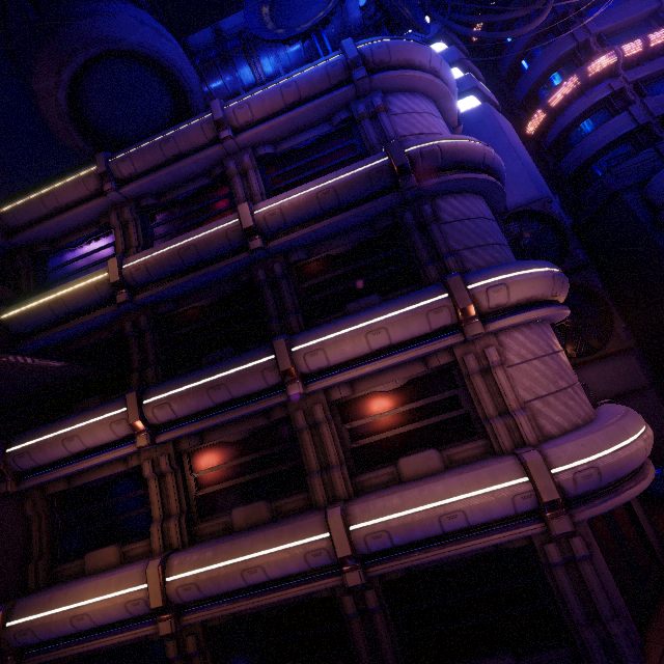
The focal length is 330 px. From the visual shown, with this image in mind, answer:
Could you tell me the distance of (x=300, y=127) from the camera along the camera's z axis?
39.8 feet

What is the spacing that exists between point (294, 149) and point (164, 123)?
6.59 meters

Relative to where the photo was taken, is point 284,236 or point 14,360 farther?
point 284,236

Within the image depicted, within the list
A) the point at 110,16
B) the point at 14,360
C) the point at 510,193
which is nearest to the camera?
the point at 14,360

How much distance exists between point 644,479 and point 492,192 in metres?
9.27

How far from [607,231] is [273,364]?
18.8 m

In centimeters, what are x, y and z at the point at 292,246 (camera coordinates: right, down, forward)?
(-130, -279, 1084)

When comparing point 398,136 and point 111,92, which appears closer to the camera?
point 398,136

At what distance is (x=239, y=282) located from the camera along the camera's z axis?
11.3 metres

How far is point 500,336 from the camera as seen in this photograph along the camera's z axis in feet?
30.5

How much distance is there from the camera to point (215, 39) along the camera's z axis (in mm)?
22938

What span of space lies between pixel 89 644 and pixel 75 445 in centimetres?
526

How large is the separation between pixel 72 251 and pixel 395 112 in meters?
13.7

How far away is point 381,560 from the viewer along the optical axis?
8.06 metres

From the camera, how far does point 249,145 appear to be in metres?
12.2

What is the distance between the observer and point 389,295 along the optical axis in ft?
33.4

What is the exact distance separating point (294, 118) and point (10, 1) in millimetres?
10547

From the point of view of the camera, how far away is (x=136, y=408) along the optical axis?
9750mm

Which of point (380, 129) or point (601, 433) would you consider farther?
point (380, 129)

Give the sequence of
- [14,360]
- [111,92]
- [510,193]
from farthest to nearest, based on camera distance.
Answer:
[510,193], [111,92], [14,360]

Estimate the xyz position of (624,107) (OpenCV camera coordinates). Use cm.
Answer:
(1908, -1467, 2169)

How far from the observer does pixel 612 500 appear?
298 inches

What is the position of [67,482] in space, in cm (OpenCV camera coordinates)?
(-878, 502, 1104)
